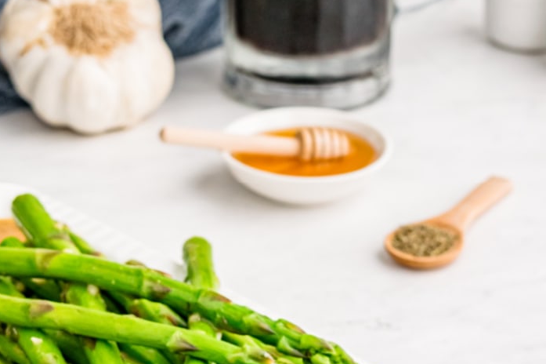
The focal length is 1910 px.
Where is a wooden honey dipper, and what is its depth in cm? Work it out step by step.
Pixel: (266, 144)
Opposite edges: (159, 136), (348, 146)
Size in the image = sqrt((348 - 159)^2 + (146 - 136)^2) = 189 px
True size: about 7.7 cm
Depth = focal length * true size / size in the image = 1910 * 7.7 / 189 = 77.8 cm
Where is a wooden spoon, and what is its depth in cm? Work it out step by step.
Pixel: (454, 224)
Opposite edges: (403, 266), (508, 180)
Size in the image = sqrt((508 - 403)^2 + (266 - 180)^2) = 136 px
True size: about 5.3 cm
Depth = focal length * true size / size in the image = 1910 * 5.3 / 136 = 74.4 cm
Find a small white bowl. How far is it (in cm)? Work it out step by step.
Pixel: (295, 182)
Opposite edges: (222, 154), (389, 155)
Size in the image = sqrt((389 - 222)^2 + (155 - 154)^2) = 167 px
True size: about 6.6 cm
Depth = focal length * true size / size in the image = 1910 * 6.6 / 167 = 75.5 cm
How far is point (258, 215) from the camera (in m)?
0.764
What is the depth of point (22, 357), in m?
0.628
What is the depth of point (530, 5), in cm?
88.9
